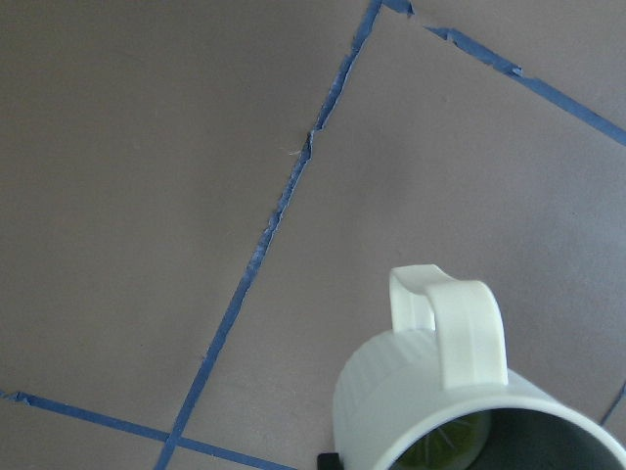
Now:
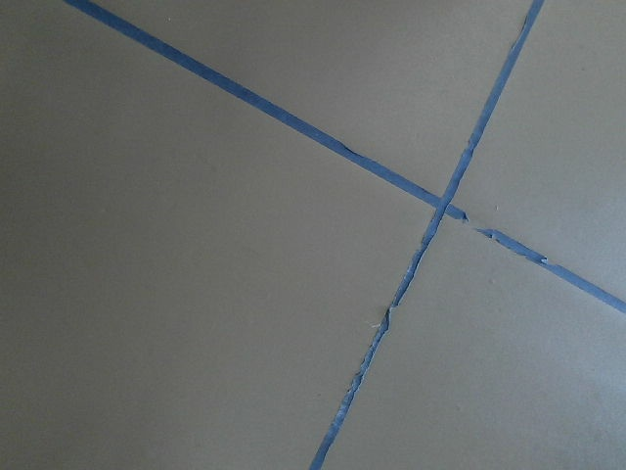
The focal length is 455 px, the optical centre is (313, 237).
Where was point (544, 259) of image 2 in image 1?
[517, 70]
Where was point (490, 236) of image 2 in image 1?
[445, 37]
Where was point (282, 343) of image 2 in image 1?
[179, 172]
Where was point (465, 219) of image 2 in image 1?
[410, 13]
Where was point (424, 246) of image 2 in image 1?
[354, 50]
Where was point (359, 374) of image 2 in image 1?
[277, 211]
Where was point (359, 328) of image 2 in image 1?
[274, 156]
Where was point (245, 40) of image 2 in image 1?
out of view
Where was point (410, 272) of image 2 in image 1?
[337, 85]
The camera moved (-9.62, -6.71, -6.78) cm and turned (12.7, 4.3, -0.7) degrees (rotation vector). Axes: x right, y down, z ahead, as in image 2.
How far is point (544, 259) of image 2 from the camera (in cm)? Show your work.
In image 1: (517, 70)
Lens distortion: small
Without the rotation = (517, 70) rotated by (-12.7, -4.3, 0.7) degrees = (469, 183)
Disparity in y = 183 − 259 = -76 px
Pixels from centre = 183 − 237 = -54 px
Depth = (focal length × move down − pixels from centre × move ahead) / disparity = (455 × (-6.71) − (-54) × (-6.78)) / (-76) = (-3053.05 − 366.12) / (-76) = -3419.17 / (-76) = 45.0 cm
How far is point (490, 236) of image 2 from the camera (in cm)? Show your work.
In image 1: (445, 37)
Lens distortion: small
Without the rotation = (445, 37) rotated by (-12.7, -4.3, 0.7) degrees = (403, 152)
Disparity in x = 403 − 490 = -87 px
Pixels from centre = 403 − 313 = 90 px
Depth = (focal length × move right − pixels from centre × move ahead) / disparity = (455 × (-9.62) − 90 × (-6.78)) / (-87) = (-4377.1 − (-610.2)) / (-87) = -3766.9 / (-87) = 43.3 cm
